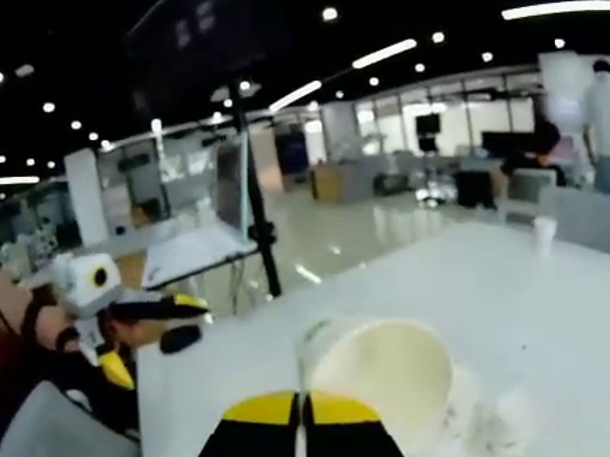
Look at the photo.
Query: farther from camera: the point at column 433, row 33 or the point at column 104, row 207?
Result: The point at column 104, row 207.
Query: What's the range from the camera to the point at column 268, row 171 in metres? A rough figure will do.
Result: It's about 6.4 metres away.
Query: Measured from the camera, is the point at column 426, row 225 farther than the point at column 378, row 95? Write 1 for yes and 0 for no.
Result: 0
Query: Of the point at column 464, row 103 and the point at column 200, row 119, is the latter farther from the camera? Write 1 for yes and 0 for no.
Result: 1
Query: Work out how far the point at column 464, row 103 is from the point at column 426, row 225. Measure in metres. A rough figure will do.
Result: 3.2 metres
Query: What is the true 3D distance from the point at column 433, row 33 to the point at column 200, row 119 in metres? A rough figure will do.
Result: My estimate is 5.0 metres.
